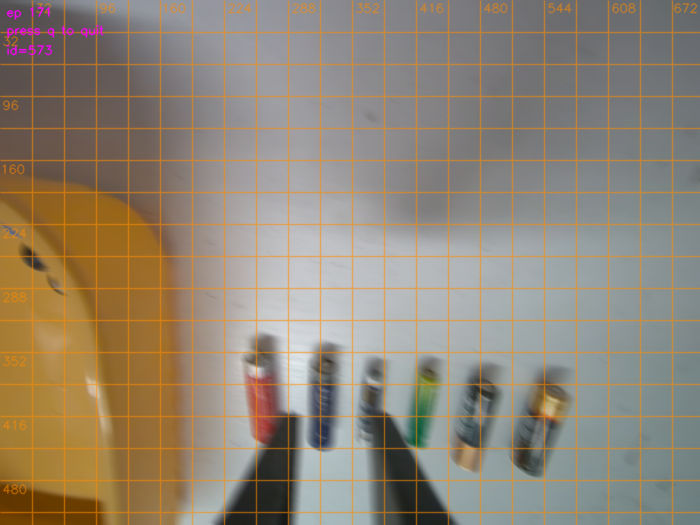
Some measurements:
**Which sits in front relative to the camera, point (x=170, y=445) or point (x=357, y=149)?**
point (x=357, y=149)

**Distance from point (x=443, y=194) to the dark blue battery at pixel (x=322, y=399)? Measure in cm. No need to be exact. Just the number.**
11

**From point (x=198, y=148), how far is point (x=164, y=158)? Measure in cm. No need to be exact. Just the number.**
2

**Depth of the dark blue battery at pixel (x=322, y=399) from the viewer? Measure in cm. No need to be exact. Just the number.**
16

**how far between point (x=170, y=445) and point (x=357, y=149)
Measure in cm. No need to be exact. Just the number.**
18

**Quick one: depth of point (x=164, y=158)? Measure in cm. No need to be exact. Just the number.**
13

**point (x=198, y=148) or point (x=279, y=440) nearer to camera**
point (x=279, y=440)

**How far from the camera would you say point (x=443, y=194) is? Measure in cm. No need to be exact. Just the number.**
14

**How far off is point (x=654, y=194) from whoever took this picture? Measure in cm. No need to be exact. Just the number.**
15

